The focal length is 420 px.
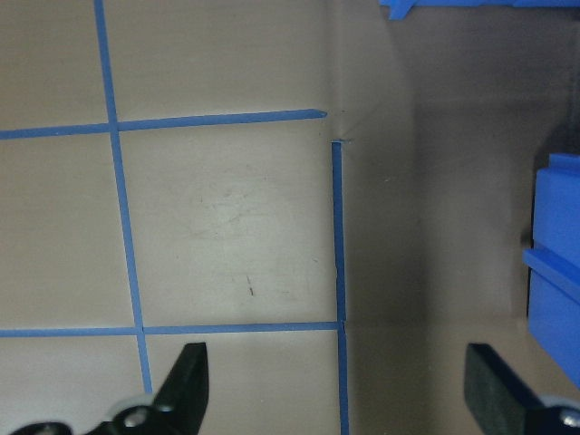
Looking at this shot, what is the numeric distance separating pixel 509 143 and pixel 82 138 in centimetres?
45.8

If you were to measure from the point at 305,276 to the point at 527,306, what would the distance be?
0.811 ft

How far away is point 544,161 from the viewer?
1.421 ft

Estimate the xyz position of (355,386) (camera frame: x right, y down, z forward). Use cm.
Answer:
(7.3, 20.0, 49.7)

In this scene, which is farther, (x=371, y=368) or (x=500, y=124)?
(x=371, y=368)

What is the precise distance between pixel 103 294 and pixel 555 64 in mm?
550

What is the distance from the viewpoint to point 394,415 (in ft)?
1.643

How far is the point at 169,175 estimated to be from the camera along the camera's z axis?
464mm

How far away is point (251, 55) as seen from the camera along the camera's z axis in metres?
0.434

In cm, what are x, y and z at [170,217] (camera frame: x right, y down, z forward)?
(-13.9, 0.0, 47.4)

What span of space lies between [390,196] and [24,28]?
430 millimetres

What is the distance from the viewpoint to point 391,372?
491mm

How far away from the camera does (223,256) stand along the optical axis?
1.570 feet

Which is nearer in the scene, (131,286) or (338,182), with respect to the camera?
(338,182)

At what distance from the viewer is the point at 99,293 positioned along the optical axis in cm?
49.8

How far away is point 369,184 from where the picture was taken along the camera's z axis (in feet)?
1.478

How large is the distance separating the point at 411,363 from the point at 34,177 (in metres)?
0.482

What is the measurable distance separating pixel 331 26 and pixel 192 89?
157 millimetres

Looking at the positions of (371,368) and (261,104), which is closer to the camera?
(261,104)

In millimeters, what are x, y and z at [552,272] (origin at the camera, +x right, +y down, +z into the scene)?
(235, 50, 381)

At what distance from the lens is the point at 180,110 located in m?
0.450
